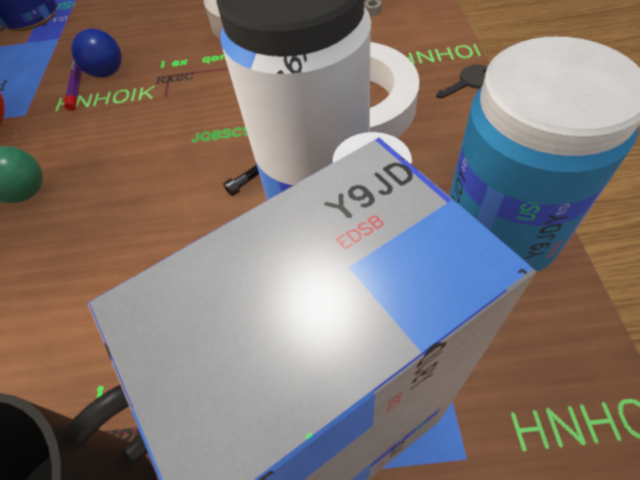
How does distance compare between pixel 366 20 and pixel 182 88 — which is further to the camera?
pixel 182 88

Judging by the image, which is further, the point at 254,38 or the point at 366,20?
the point at 366,20

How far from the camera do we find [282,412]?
3.38 inches

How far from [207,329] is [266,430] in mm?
26

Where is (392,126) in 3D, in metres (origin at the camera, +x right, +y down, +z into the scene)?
(0.055, -0.086, 0.334)

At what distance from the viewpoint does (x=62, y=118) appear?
40.0 cm

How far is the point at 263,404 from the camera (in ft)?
0.285

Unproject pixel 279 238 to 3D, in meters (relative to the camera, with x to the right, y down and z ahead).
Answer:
(-0.010, 0.000, 0.109)

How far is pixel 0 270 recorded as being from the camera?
31.0cm

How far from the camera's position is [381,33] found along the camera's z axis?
43.1 centimetres

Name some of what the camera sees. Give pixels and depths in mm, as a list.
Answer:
- key [468,79]: 376 mm
- ball [96,53]: 398 mm

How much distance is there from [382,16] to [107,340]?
44.5cm

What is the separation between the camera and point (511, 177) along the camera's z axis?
0.204 metres

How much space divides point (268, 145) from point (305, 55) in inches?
2.28

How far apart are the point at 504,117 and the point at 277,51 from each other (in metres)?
0.102

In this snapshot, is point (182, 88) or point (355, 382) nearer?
point (355, 382)

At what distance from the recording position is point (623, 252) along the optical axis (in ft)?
3.520

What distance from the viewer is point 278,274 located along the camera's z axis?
0.103 metres
